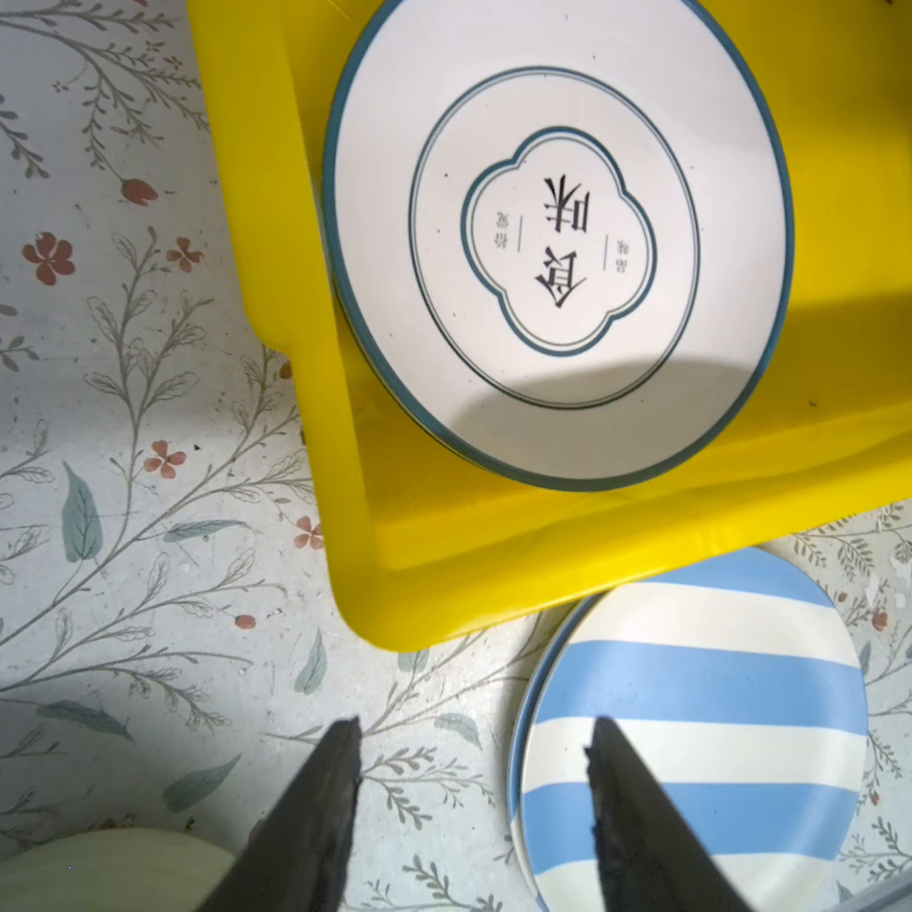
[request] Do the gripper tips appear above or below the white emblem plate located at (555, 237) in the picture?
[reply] below
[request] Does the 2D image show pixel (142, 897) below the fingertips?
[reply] yes
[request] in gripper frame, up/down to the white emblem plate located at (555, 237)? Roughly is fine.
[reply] up 68 mm
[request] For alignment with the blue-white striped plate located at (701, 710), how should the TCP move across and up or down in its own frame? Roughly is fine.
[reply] right 123 mm; down 141 mm
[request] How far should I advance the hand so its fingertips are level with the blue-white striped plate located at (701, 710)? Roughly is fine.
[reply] approx. 119 mm
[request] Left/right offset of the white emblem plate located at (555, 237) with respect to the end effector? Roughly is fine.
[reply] right 40 mm
